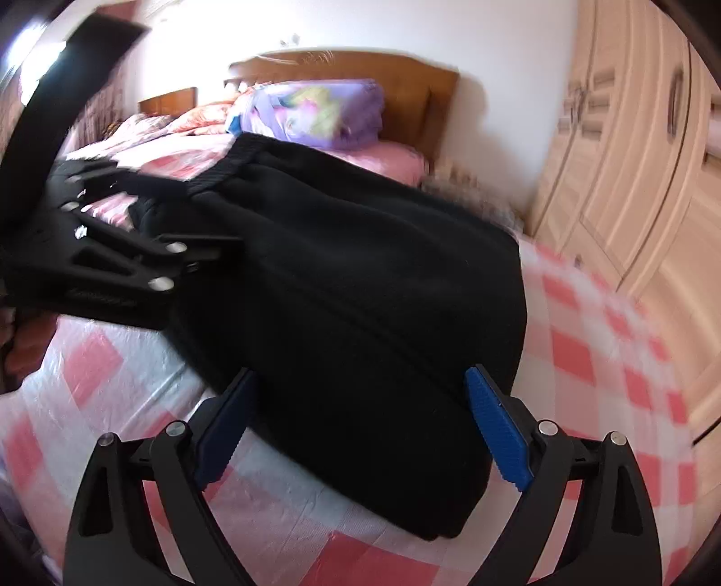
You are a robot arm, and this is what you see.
i need the depth for the spot at pixel (546, 244)
0.95 m.
depth from camera for the spot at pixel (441, 204)
0.24 m.
Check whether the distance from the camera to the spot at pixel (419, 336) exceeds 0.05 m. Yes or no?
Yes.
Taking 0.7 m as the threshold, is the spot at pixel (555, 209) beyond it from the camera? Yes or no?
Yes.
